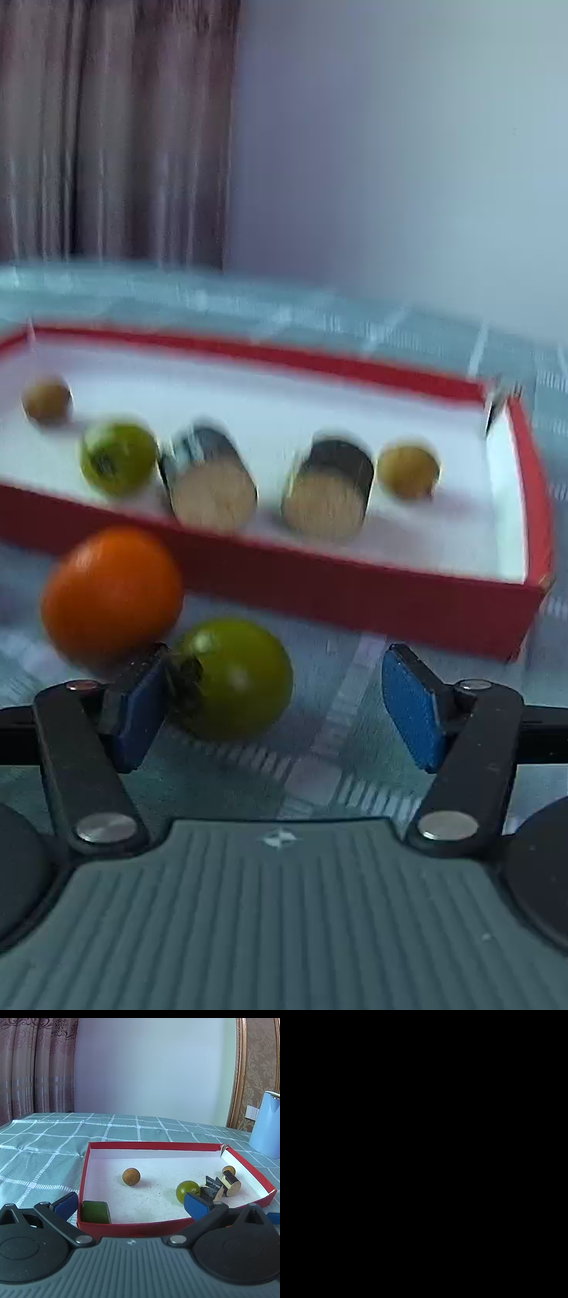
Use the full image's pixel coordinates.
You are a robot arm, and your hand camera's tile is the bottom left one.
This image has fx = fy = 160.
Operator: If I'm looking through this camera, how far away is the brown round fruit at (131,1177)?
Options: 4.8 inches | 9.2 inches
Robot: 9.2 inches
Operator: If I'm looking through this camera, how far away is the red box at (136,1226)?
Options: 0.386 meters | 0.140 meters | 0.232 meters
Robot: 0.140 meters
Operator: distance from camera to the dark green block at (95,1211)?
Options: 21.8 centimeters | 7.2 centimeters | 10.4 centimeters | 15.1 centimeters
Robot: 15.1 centimeters
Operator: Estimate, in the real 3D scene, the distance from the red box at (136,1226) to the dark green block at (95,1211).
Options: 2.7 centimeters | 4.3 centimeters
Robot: 4.3 centimeters
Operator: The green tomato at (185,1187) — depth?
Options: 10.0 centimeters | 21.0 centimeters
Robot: 21.0 centimeters
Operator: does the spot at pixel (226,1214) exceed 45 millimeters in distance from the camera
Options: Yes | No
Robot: Yes
